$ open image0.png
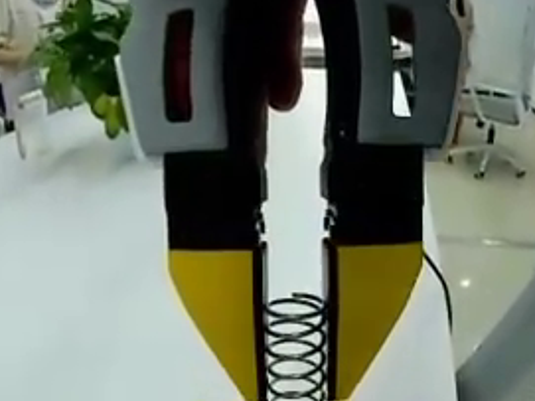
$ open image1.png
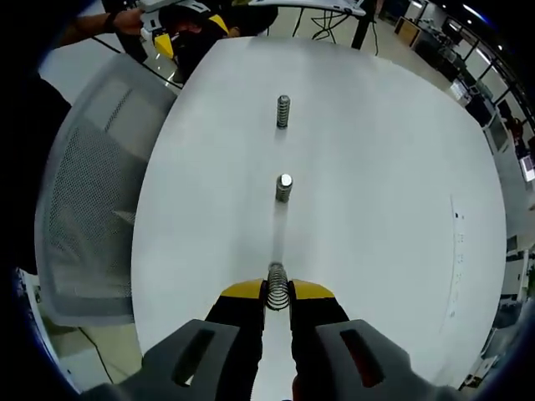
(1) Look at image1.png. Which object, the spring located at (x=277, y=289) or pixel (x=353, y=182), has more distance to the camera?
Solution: Pixel (x=353, y=182) is deeper.
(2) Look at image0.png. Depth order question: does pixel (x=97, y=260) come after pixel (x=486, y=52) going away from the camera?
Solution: no
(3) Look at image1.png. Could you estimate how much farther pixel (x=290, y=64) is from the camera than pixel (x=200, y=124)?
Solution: I'd say 42 mm.
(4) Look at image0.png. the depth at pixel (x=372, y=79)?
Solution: Its depth is about 87 mm.
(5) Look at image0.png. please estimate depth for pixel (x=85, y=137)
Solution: Estimated at 982 mm.
